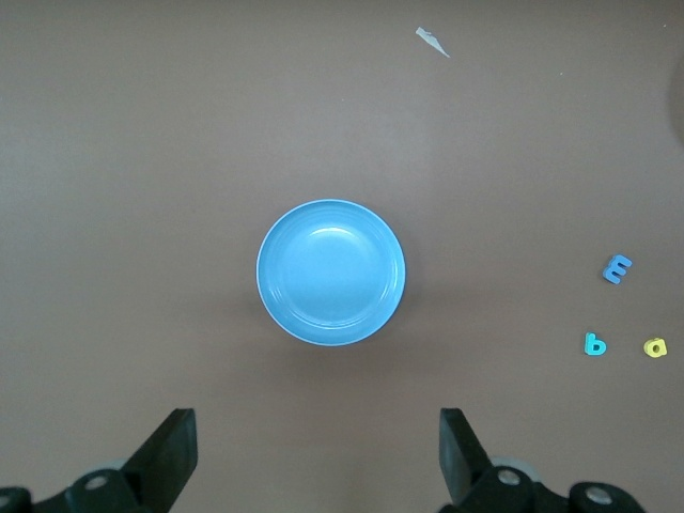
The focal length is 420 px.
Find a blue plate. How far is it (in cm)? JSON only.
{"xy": [331, 269], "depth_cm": 56.7}
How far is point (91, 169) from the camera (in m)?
0.563
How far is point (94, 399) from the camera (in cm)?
60.8
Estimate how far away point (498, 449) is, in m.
0.603
